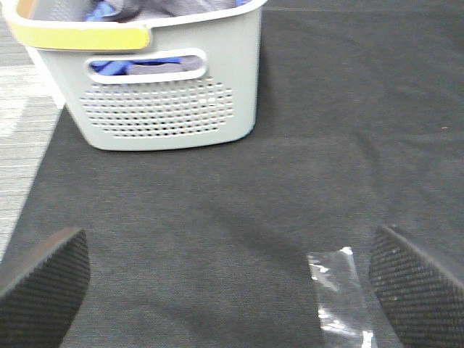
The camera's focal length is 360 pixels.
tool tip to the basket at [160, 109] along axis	30.6 cm
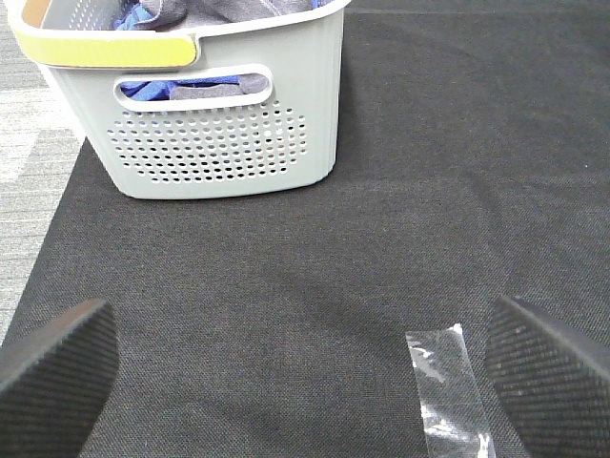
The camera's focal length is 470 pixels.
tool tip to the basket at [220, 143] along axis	30.7 cm
